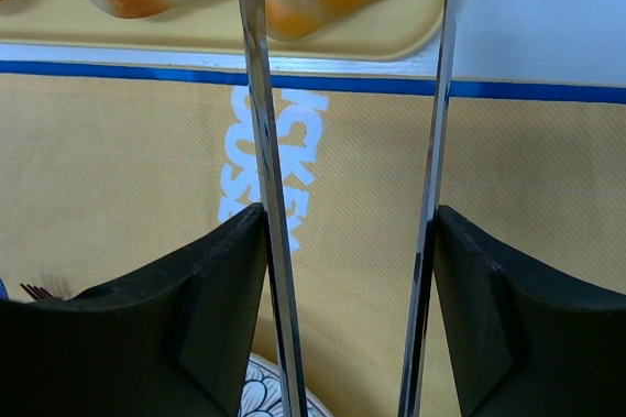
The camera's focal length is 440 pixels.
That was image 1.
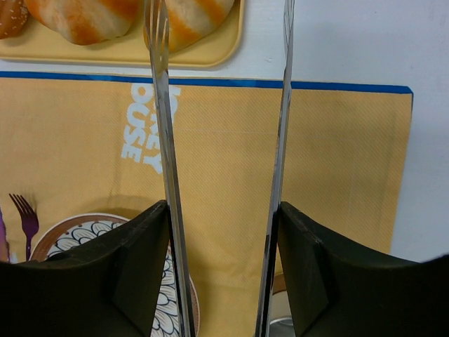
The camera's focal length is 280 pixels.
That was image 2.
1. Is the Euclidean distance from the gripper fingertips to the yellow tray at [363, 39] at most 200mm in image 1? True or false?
True
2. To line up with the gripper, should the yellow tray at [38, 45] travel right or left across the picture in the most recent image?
Right
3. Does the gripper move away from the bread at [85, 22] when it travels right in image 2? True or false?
True
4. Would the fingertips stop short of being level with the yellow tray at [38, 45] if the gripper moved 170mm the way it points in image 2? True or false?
True
